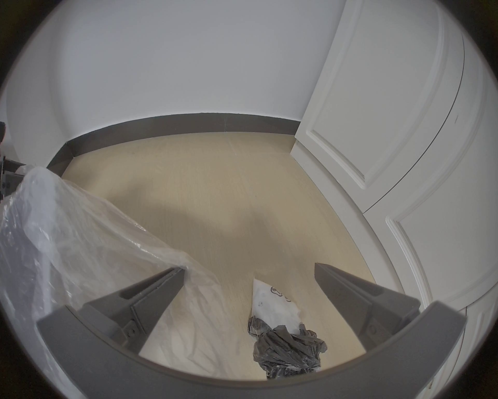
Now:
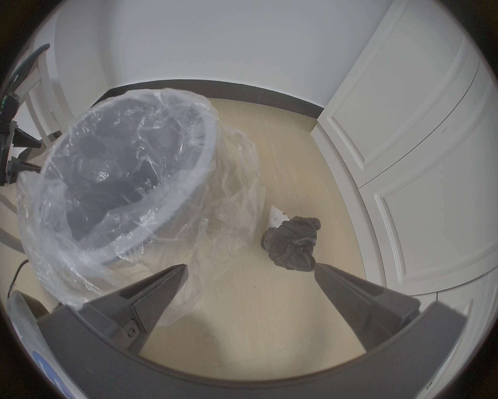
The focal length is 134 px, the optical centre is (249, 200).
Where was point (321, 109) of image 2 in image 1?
[297, 123]
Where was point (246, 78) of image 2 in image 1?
[206, 106]
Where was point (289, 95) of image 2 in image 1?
[258, 115]
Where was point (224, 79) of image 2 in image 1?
[181, 111]
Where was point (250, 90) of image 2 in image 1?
[213, 118]
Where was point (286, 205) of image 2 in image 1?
[276, 265]
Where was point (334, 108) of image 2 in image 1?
[312, 120]
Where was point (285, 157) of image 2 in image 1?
[264, 194]
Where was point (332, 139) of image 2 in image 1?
[318, 157]
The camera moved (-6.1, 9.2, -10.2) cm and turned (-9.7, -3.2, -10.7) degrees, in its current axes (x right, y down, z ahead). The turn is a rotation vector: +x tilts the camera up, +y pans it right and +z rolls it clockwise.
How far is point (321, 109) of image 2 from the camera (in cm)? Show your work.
Match in image 1: (297, 123)
Lens distortion: too large to triangulate
Estimated depth ≈ 69.8 cm
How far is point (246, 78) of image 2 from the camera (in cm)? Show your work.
Match in image 1: (206, 106)
Lens distortion: too large to triangulate
Estimated depth ≈ 51.5 cm
